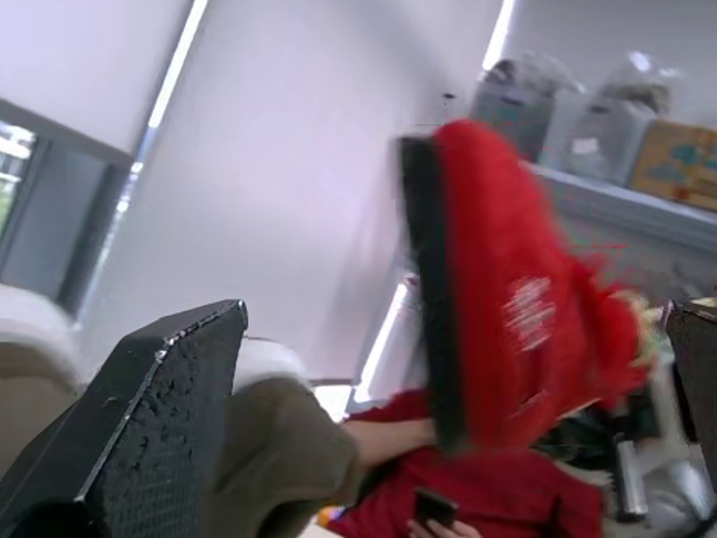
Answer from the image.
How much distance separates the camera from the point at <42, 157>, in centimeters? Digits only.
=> 107.0
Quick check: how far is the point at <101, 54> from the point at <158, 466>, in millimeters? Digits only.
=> 1097
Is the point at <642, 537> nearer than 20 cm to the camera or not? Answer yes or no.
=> no
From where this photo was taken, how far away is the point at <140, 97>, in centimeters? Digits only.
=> 110.9
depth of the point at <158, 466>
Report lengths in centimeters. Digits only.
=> 7.2
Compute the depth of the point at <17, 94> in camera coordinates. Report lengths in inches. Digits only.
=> 36.9
